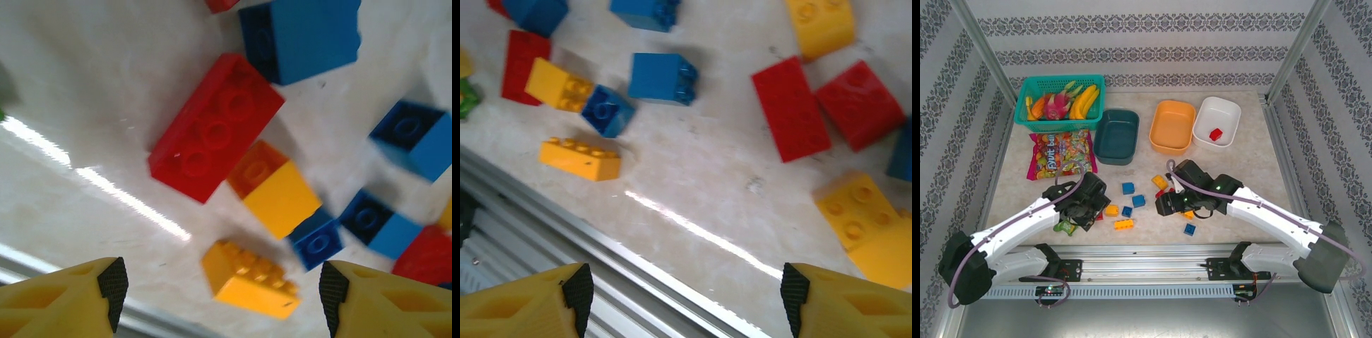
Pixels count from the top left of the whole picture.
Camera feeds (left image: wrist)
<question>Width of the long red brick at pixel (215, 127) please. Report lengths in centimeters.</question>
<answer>3.5 cm</answer>
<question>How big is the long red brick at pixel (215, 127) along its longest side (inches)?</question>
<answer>2.5 in</answer>
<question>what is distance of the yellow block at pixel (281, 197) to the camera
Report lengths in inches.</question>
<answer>5.5 in</answer>
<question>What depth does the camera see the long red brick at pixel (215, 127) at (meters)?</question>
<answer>0.124 m</answer>
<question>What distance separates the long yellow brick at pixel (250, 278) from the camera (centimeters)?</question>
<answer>16.1 cm</answer>
